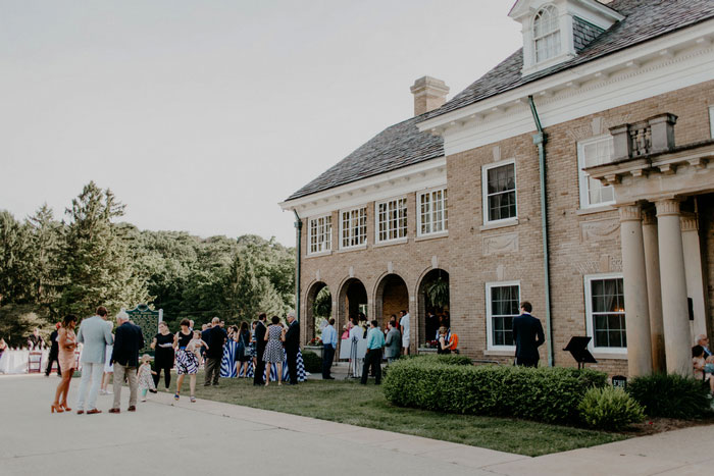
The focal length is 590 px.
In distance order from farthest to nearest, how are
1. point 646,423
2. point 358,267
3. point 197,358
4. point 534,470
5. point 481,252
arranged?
point 358,267
point 481,252
point 197,358
point 646,423
point 534,470

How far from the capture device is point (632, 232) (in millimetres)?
11305

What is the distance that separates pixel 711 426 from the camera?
9.11m

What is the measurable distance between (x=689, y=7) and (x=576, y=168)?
14.9 feet

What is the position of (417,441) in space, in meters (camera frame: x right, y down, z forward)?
(0.84, 2.81, 8.18)

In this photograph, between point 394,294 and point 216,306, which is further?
point 216,306

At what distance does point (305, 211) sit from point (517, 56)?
1256 centimetres

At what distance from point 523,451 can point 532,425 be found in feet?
6.71

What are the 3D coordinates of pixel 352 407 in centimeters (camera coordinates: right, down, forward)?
(-9, 338, 1186)

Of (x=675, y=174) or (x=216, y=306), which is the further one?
(x=216, y=306)

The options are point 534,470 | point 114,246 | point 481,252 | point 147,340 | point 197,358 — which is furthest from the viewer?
point 114,246

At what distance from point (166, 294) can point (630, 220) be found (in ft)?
195

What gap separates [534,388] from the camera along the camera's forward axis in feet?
31.7

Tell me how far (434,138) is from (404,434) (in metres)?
16.5

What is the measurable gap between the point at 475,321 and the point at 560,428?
8.05 meters

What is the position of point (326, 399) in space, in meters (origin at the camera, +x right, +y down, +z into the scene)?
(-0.67, 3.61, 13.30)

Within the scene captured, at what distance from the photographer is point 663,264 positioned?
35.3ft

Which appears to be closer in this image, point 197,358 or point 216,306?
point 197,358

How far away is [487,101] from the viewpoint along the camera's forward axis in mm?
16609

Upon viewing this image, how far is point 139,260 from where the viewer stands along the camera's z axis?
5253 cm

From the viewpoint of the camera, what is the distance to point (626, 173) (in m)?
11.2

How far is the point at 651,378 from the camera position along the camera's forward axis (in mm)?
10023

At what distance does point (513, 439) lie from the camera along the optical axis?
814cm
